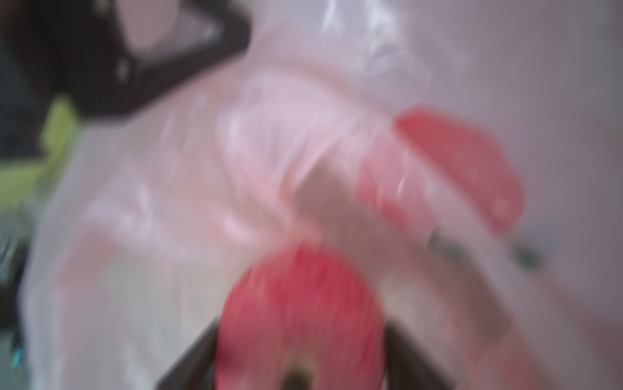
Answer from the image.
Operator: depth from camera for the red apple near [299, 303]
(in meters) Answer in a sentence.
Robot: It's 0.078 meters away.
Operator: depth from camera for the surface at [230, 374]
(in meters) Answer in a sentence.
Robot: The surface at [230, 374] sits about 0.076 meters away.
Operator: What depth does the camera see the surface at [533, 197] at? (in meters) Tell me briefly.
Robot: Somewhere near 0.123 meters.
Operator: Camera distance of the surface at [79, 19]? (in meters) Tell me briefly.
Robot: Roughly 0.089 meters.
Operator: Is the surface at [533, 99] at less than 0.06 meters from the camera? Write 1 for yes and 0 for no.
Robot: 0
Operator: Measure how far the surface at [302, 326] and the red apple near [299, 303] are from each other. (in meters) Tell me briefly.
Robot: Approximately 0.007 meters.
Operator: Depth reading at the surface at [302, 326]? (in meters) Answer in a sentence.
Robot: It's roughly 0.076 meters from the lens.
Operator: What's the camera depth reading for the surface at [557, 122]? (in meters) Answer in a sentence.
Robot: It's 0.120 meters away.
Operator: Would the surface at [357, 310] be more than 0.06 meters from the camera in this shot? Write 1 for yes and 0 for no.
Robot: 1
